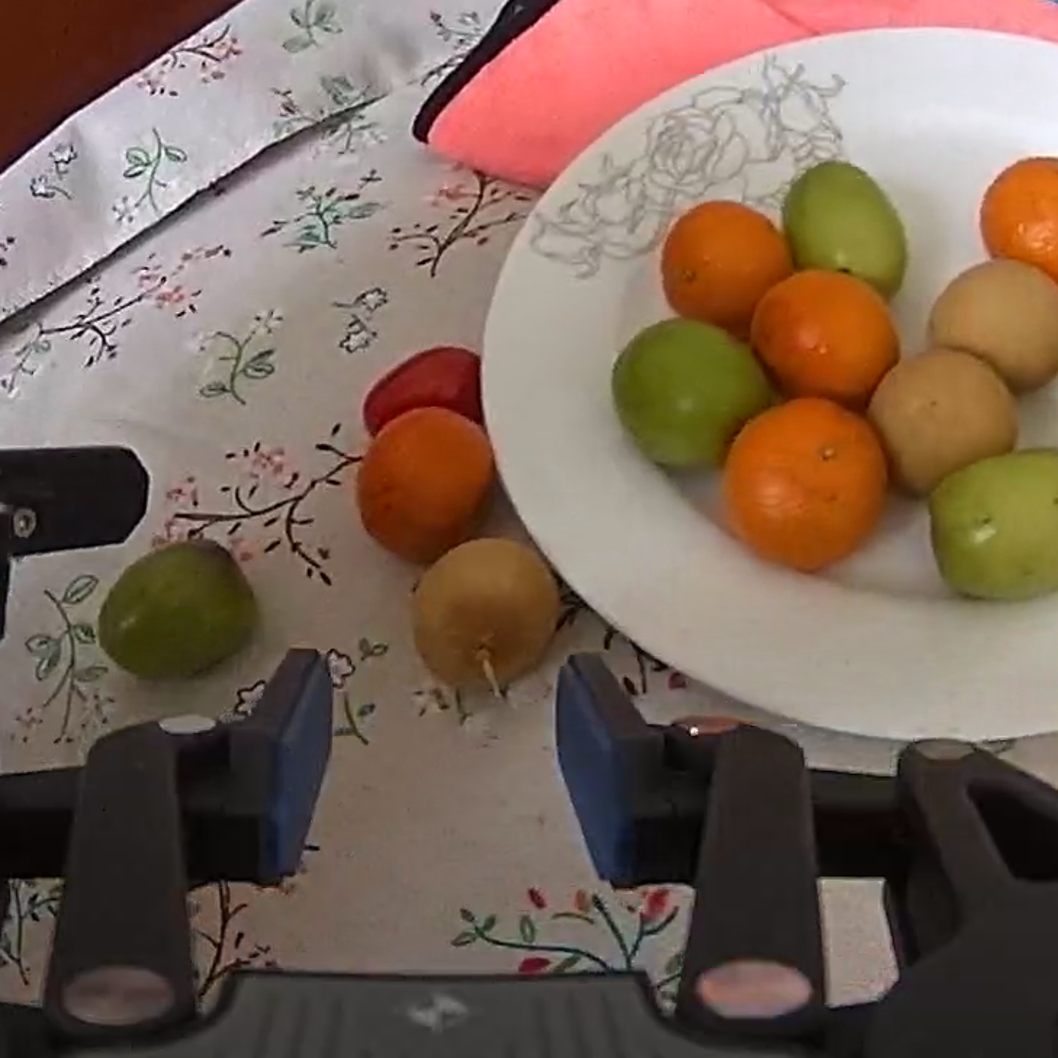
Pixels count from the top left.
<question>Is a white plate in the frame?</question>
<answer>Yes</answer>
<question>At which pixel can you see a green fruit, and how far away, in cm?</question>
<answer>(177, 610), 22 cm</answer>
<question>At which pixel can you see the pink cloth, and how far away, in cm?</question>
<answer>(740, 29), 30 cm</answer>
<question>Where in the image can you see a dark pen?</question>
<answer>No dark pen in view, so I can't say.</answer>
